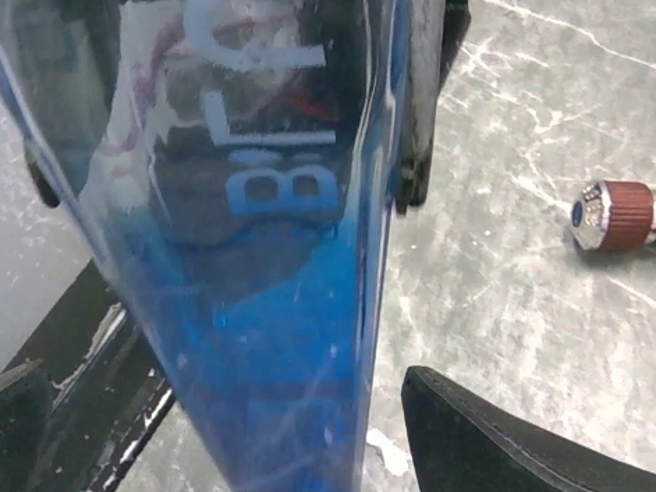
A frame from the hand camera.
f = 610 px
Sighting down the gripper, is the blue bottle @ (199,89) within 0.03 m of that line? no
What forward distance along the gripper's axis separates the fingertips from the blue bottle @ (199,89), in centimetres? 0.7 cm
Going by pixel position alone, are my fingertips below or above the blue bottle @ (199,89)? below
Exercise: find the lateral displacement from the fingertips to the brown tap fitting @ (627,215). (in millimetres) 205 mm right
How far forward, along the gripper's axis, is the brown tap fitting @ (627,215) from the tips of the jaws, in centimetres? 15.8 cm
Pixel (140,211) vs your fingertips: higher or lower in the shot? higher
